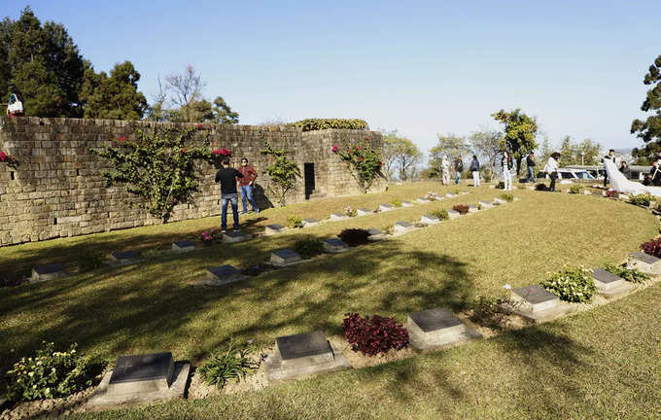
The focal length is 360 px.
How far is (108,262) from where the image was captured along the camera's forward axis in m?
8.59

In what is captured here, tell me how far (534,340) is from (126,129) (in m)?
13.9

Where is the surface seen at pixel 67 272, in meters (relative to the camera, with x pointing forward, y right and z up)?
(7.98, -5.88, -1.40)

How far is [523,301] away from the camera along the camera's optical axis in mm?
5250

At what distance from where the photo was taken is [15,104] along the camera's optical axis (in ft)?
36.2

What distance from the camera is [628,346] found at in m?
4.20

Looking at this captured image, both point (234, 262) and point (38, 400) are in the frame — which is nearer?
point (38, 400)

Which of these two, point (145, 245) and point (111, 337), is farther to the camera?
point (145, 245)

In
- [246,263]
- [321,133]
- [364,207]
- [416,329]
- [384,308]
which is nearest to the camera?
[416,329]

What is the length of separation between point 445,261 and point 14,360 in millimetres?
7239

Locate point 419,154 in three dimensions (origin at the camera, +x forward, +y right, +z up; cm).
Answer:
(6700, 1669, 1049)

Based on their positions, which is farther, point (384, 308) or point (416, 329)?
point (384, 308)

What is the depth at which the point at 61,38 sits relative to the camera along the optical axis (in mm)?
38312

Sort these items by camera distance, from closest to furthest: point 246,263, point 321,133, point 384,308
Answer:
1. point 384,308
2. point 246,263
3. point 321,133

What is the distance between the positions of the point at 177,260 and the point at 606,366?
805 centimetres

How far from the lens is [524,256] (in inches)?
312

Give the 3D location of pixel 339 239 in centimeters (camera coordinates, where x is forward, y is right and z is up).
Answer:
(946, 24, -79)

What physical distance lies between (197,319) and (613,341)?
548 centimetres

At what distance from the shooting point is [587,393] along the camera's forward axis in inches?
134

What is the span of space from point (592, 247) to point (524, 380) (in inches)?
260

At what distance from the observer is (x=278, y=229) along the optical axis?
11.6 metres

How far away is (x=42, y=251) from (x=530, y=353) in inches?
474

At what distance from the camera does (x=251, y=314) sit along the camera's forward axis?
5.45 m
